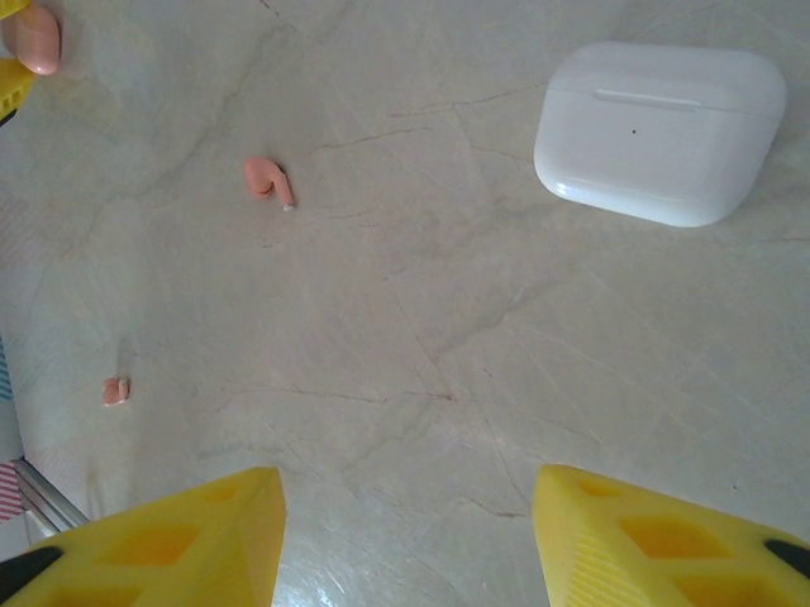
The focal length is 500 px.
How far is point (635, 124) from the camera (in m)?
0.131
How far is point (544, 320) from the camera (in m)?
0.180
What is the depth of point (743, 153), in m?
0.121
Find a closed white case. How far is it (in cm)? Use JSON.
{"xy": [658, 133], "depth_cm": 12.8}
